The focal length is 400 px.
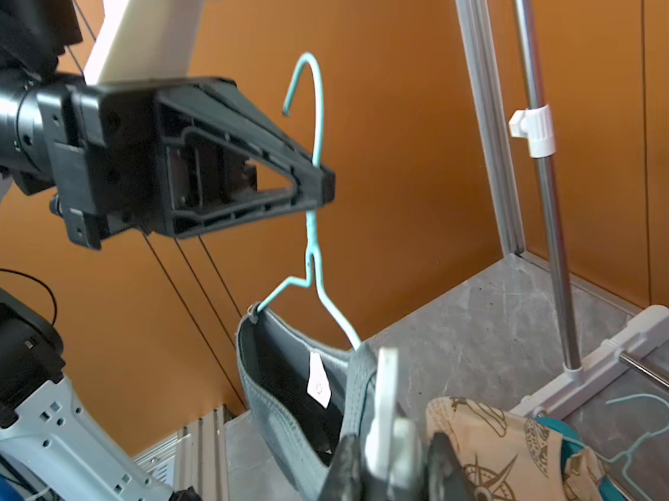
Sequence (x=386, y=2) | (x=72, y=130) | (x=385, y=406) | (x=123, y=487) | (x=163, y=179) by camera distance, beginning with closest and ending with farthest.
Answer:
(x=385, y=406), (x=72, y=130), (x=163, y=179), (x=123, y=487), (x=386, y=2)

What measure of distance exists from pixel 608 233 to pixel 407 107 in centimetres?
43.4

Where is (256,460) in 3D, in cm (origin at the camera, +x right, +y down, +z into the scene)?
(-12.2, 32.4, 71.4)

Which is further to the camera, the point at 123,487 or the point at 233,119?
the point at 123,487

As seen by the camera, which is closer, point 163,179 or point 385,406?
point 385,406

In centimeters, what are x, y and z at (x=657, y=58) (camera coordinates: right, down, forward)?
(41.8, -23.2, 44.9)

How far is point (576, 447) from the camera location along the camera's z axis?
15.80 inches

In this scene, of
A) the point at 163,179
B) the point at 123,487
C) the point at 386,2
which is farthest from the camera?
the point at 386,2

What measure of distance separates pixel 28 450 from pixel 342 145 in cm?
56.6

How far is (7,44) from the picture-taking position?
209mm

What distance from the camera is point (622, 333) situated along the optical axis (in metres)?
0.559

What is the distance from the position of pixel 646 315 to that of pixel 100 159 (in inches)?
28.00

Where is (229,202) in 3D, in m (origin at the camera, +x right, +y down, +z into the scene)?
(-0.050, -0.023, 0.208)

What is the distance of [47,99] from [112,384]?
28.82 inches

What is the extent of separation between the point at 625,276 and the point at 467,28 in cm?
53.0

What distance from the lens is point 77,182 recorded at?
18.2 centimetres

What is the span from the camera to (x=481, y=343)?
2.362ft

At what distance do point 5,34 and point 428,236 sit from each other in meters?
0.758

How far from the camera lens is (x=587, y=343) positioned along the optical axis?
623 millimetres

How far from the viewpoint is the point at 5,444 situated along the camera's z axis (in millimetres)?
423

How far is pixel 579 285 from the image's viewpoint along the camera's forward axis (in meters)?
0.734

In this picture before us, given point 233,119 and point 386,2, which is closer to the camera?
point 233,119

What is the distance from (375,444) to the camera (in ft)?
0.259
